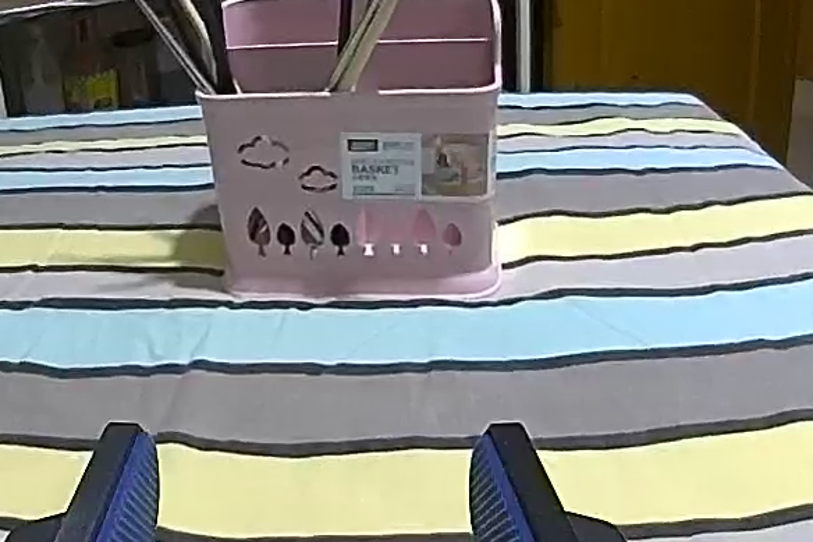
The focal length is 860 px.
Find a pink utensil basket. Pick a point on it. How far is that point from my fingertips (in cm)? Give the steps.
Where the fingertips would meet: at (315, 468), depth ≈ 12.9 cm
Pink utensil basket: at (364, 194), depth ≈ 41.6 cm
Forward = object depth - fingertip depth = 41.6 - 12.9 = 28.7 cm
Right of the fingertips ≈ 2.6 cm
Down from the fingertips ≈ -5.5 cm
Straight-line distance = sqrt(forward^2 + right^2 + down^2) = sqrt(28.7^2 + 2.6^2 + (-5.5)^2) = 29.3 cm
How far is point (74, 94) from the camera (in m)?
1.71
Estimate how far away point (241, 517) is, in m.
0.30
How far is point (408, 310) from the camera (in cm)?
41.1
